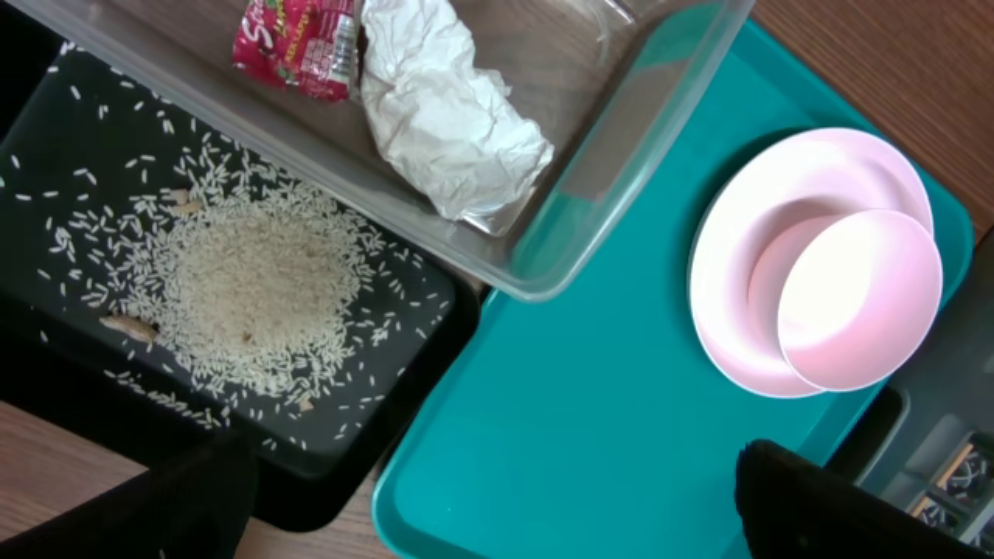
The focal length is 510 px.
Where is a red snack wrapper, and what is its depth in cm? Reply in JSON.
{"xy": [295, 39], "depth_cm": 25.8}
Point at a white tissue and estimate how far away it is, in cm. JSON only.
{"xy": [471, 152], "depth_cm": 25.8}
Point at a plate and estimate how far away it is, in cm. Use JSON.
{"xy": [830, 171], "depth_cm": 33.9}
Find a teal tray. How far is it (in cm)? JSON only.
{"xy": [584, 426], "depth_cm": 36.2}
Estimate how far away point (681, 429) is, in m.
0.38
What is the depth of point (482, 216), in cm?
29.8
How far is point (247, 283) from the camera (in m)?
0.30
